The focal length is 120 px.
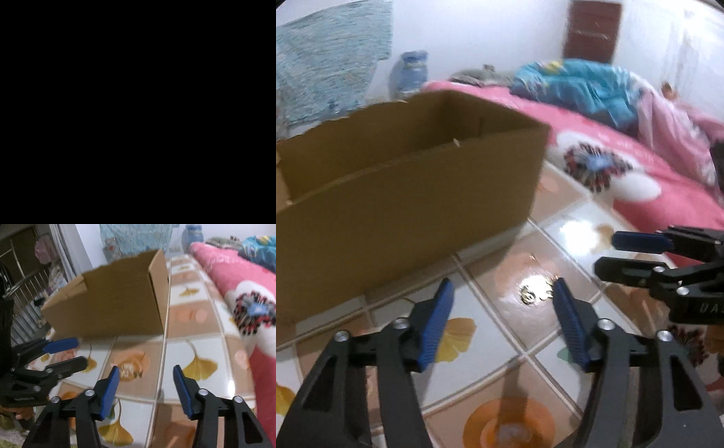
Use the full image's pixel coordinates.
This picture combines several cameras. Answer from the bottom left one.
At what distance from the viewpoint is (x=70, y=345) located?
17.6 cm

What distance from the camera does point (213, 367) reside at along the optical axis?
13.3 centimetres

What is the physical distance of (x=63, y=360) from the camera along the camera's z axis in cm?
25.2

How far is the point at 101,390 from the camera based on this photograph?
8.1 centimetres

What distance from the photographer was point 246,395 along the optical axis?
91 mm

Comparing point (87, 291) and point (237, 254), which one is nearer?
point (87, 291)

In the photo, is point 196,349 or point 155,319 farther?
point 155,319

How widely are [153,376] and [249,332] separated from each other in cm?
18.3

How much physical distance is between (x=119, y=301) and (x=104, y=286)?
0.105 feet

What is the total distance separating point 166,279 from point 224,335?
0.644 feet

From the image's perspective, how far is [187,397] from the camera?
70 millimetres

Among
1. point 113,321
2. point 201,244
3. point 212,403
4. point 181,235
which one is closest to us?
point 212,403

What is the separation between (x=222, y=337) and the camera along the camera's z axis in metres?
0.154

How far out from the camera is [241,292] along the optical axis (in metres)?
0.187

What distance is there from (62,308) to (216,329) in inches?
11.15

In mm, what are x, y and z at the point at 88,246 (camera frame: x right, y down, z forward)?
(-779, -1349, 1405)

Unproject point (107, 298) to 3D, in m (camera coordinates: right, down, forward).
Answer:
(-0.045, -0.055, 0.171)
